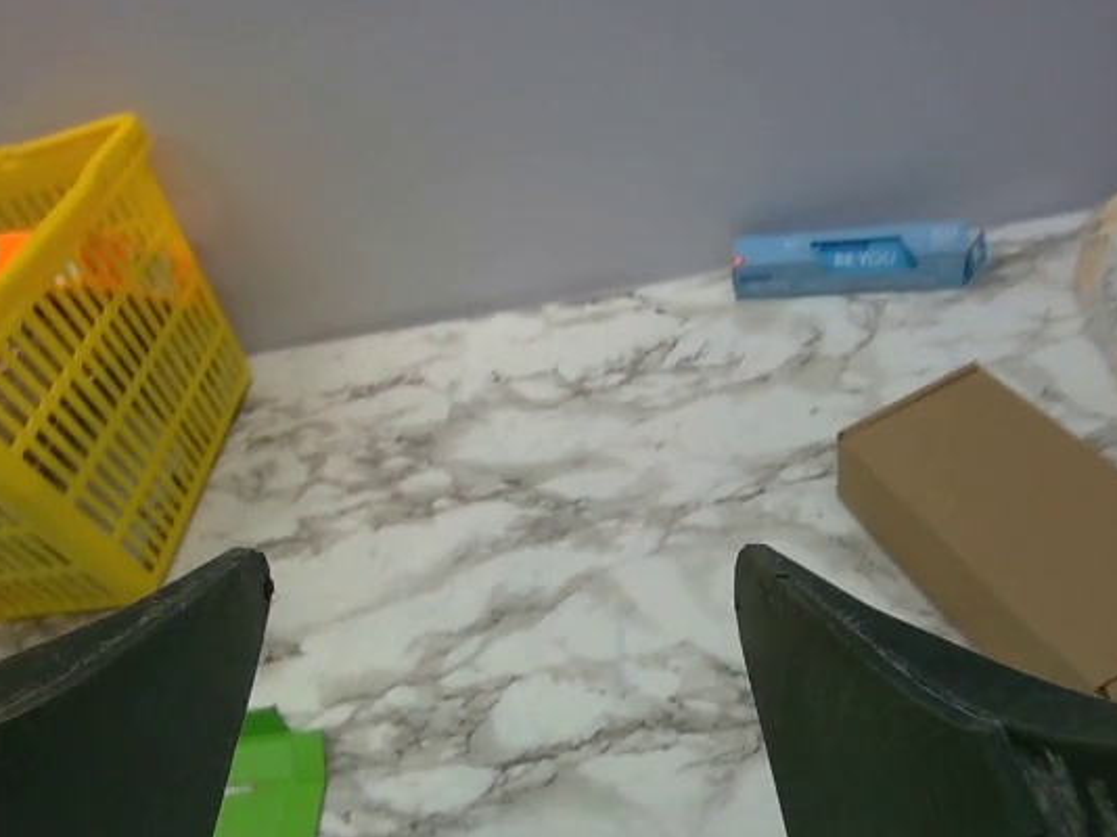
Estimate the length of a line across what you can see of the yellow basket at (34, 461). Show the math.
Physical size ≈ 35.9 cm
Edge pixels: (52, 137), (52, 609)
Size in pixels = 609 − 137 = 472 px
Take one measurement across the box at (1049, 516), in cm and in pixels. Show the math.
Physical size ≈ 10.9 cm
Edge pixels: (964, 632), (1097, 452)
Size in pixels = √((1097 − 964)² + (632 − 452)²) = 224 px
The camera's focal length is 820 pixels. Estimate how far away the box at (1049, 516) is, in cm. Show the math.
Distance = focal length × physical size ÷ size in pixels = 820 × 10.9 ÷ 224 = 39.9 cm
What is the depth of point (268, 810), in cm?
46.1
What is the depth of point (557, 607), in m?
0.496
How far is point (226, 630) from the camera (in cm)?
13.0
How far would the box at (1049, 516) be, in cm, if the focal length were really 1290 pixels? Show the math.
Distance = focal length × physical size ÷ size in pixels = 1290 × 10.9 ÷ 224 = 62.8 cm
